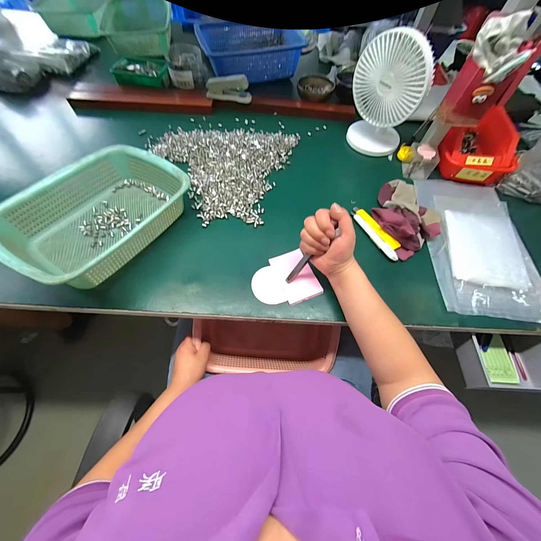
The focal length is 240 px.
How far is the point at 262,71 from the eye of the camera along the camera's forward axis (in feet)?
2.532

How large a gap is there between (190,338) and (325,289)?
279mm

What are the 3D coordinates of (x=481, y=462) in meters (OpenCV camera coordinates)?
(0.185, 0.168, 0.212)

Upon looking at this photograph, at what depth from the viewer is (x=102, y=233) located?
0.480 m

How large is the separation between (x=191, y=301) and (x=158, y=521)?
0.285 meters

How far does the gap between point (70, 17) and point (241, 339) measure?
3.996 ft

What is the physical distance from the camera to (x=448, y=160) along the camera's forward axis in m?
0.580

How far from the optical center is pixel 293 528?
160 millimetres

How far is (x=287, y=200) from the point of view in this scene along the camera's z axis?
0.552m

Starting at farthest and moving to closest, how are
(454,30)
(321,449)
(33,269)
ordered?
(454,30) → (33,269) → (321,449)

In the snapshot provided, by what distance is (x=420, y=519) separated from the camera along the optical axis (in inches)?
6.46

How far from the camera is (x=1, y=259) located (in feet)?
1.142

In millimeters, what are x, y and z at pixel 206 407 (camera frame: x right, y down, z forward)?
(-69, 146, 259)

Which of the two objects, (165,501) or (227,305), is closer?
(165,501)

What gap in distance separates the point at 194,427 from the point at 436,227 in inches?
21.62

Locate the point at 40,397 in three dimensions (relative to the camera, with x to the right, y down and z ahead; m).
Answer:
(-0.963, 0.532, 1.014)

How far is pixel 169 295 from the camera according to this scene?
0.422 meters

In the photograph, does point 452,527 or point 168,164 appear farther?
point 168,164

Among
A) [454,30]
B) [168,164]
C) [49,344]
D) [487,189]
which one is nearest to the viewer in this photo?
[168,164]

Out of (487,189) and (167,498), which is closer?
(167,498)

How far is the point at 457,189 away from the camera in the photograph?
0.599 metres

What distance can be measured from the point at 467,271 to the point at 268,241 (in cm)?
38.1

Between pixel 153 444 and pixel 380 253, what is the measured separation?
0.462 m
